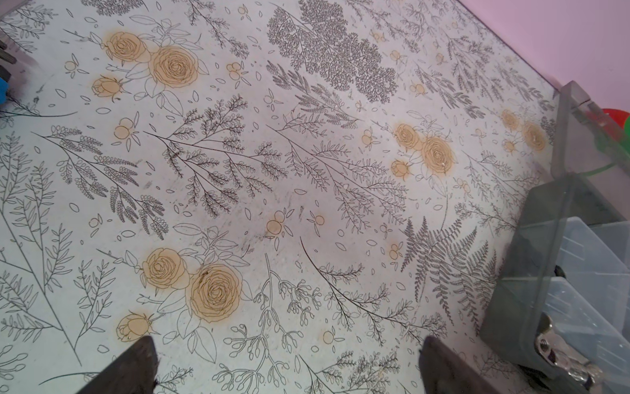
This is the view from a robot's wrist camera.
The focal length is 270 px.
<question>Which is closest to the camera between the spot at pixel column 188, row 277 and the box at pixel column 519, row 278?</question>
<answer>the spot at pixel column 188, row 277</answer>
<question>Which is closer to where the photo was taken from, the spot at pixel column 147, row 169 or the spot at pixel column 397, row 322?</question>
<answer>the spot at pixel column 147, row 169</answer>
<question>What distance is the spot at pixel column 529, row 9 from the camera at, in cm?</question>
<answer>about 40.8 cm</answer>
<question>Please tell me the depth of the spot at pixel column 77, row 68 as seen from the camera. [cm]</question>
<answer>about 19.7 cm</answer>
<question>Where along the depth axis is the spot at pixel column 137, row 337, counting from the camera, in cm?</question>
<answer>about 17.3 cm</answer>
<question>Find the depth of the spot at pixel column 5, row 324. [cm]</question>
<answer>about 14.8 cm</answer>
